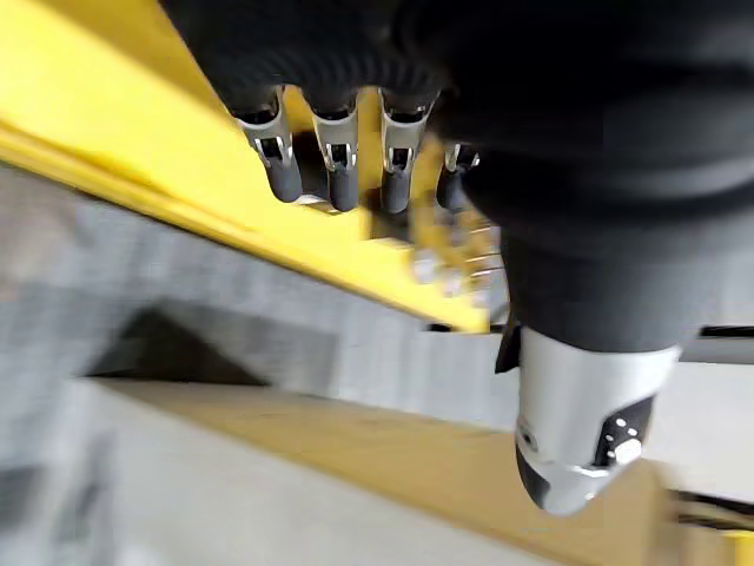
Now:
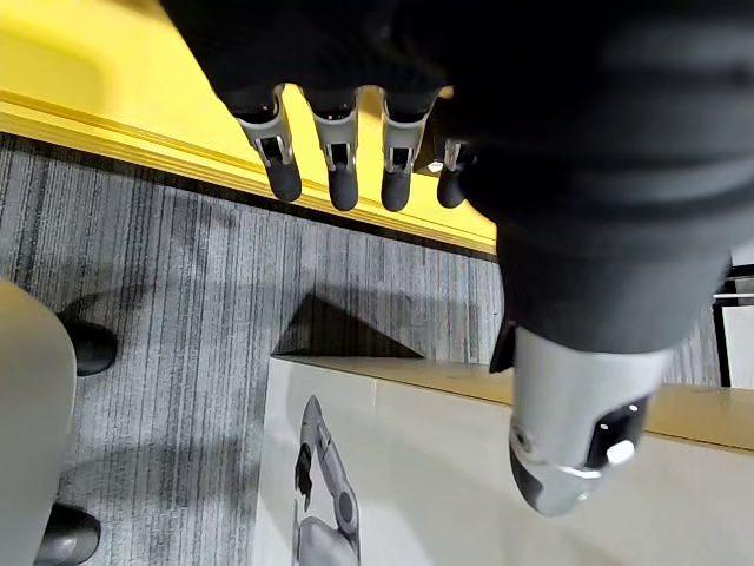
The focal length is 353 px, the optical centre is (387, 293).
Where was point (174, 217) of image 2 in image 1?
out of view
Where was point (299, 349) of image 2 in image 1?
[120, 370]
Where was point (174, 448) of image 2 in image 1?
out of view
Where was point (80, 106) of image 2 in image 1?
out of view
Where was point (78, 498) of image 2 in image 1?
out of view
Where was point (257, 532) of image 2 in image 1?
out of view
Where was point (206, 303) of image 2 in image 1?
out of view
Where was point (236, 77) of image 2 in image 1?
on the gripper
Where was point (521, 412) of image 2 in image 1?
on the gripper
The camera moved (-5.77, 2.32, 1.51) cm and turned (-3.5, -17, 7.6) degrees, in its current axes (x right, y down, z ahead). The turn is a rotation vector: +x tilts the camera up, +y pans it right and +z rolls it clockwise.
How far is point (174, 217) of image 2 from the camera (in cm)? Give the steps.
Match in image 1: out of view, so can't triangulate
Depth ~ 54.4 cm
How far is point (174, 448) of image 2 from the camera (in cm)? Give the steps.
Match in image 1: out of view, so can't triangulate
Depth ~ 51.3 cm
